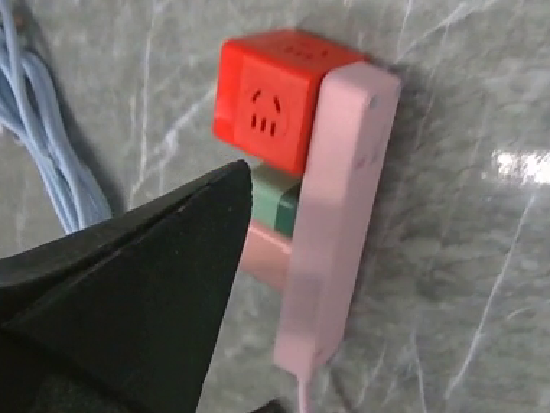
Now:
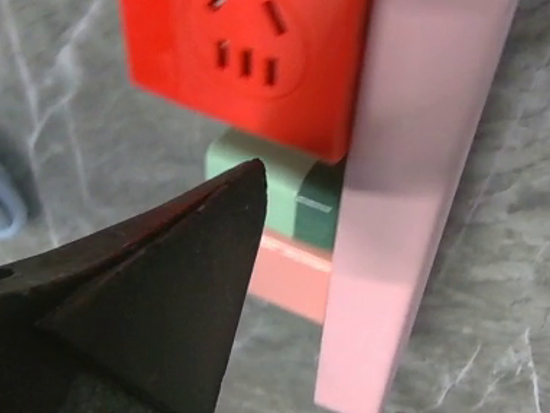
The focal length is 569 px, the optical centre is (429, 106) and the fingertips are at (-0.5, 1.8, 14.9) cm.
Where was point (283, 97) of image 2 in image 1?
[277, 142]
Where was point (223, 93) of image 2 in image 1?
[252, 139]
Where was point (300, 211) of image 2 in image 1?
[279, 211]
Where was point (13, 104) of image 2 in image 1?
[131, 164]
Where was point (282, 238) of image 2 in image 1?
[266, 230]
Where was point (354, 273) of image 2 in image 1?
[303, 256]
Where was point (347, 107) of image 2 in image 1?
[304, 149]
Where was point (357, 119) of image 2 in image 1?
[308, 157]
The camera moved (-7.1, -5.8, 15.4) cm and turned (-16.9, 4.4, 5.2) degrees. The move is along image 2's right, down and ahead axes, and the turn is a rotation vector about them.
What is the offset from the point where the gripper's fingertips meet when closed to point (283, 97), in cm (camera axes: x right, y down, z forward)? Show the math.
Same point in image 1: (277, 142)
Lens distortion: small
With the camera's turn undone = (277, 142) rotated by (16.9, -4.4, -5.2) degrees = (221, -13)
Disparity in y = -13 - 97 = -110 px
Pixels from centre = -13 - 106 = -119 px
Depth = (focal length * move down - pixels from centre * move ahead) / disparity = (569 * (-5.8) - (-119) * 15.4) / (-110) = (-3300.2 - (-1832.6)) / (-110) = -1467.6 / (-110) = 13.3 cm
Right of the camera = (x - centre x) * depth / focal length = (283 - 429) * 13.3 / 569 = -3.4 cm
Down from the camera = (y - centre y) * depth / focal length = (97 - 106) * 13.3 / 569 = -0.2 cm
Offset = (right, down, depth) - fingertips = (-3.4, -0.2, 13.3) - (-0.5, 1.8, 14.9) = (-2.9, -2.0, -1.6) cm
Would the fingertips close on that exact spot? no
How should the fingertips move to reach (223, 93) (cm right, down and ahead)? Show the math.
Same point in image 1: (252, 139)
Lens distortion: small
With the camera's turn undone = (252, 139) rotated by (16.9, -4.4, -5.2) degrees = (194, -14)
Disparity in y = -14 - 93 = -107 px
Pixels from centre = -14 - 106 = -120 px
Depth = (focal length * move down - pixels from centre * move ahead) / disparity = (569 * (-5.8) - (-120) * 15.4) / (-107) = (-3300.2 - (-1848)) / (-107) = -1452.2 / (-107) = 13.6 cm
Right of the camera = (x - centre x) * depth / focal length = (223 - 429) * 13.6 / 569 = -4.9 cm
Down from the camera = (y - centre y) * depth / focal length = (93 - 106) * 13.6 / 569 = -0.3 cm
Offset = (right, down, depth) - fingertips = (-4.9, -0.3, 13.6) - (-0.5, 1.8, 14.9) = (-4.4, -2.1, -1.3) cm
Would the fingertips close on that exact spot? no
